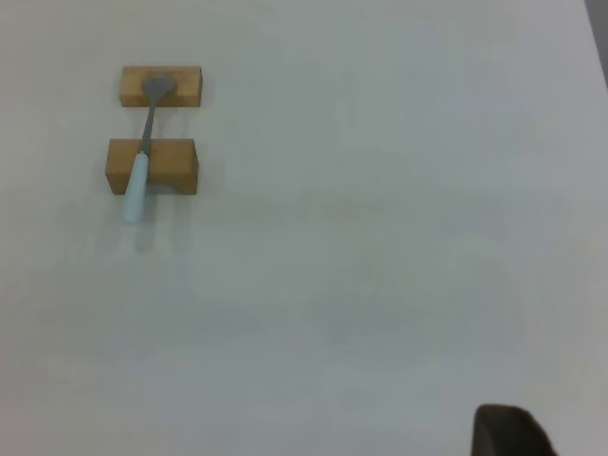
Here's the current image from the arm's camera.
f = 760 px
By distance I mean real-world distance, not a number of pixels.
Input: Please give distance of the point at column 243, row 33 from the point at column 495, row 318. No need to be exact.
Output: 12 in
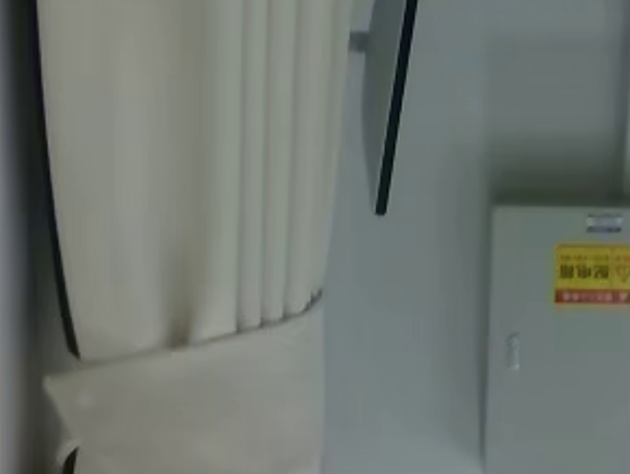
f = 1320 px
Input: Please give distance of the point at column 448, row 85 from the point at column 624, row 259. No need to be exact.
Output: 22 in
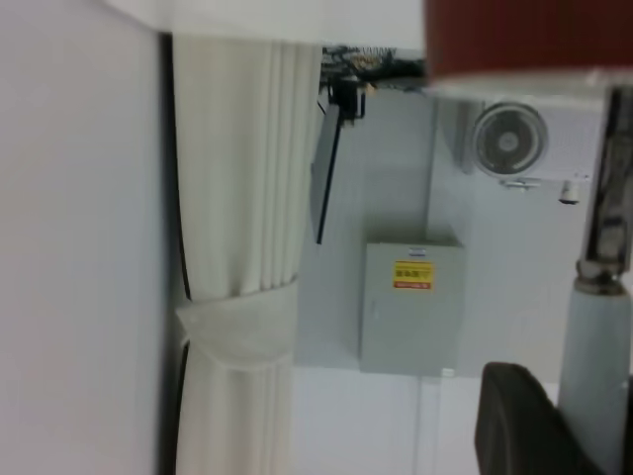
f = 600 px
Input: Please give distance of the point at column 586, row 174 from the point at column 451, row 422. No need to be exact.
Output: 57 in
